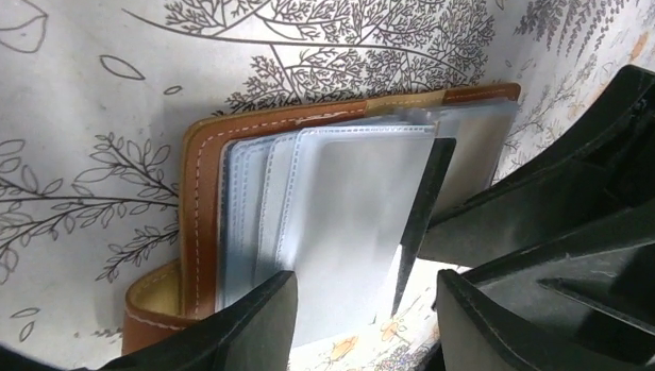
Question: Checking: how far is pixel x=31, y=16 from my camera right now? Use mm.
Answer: Roughly 83mm from the viewpoint.

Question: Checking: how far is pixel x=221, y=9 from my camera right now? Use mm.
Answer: Roughly 103mm from the viewpoint.

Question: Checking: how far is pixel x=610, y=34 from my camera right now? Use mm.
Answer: Roughly 258mm from the viewpoint.

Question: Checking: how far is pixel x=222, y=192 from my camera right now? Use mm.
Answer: Roughly 117mm from the viewpoint.

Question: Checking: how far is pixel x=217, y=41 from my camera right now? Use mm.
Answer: Roughly 106mm from the viewpoint.

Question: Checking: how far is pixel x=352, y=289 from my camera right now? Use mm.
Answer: Roughly 173mm from the viewpoint.

